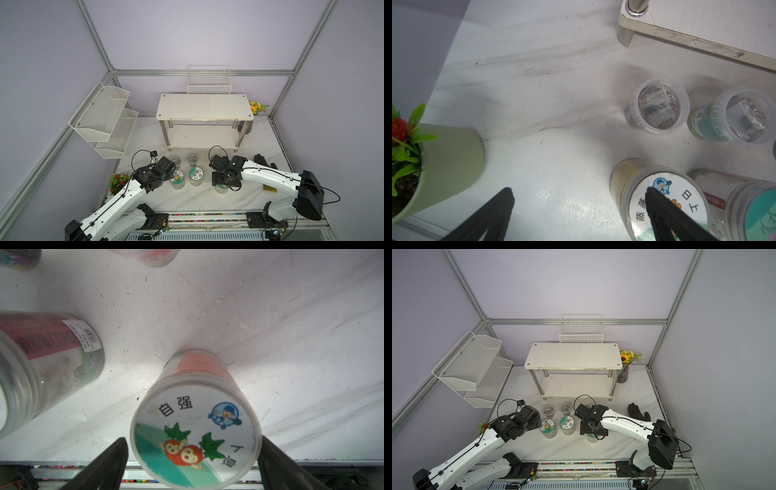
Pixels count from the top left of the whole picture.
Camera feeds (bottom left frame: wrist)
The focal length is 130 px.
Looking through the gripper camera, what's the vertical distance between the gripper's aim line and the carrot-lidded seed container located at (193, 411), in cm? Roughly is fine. 3 centimetres up
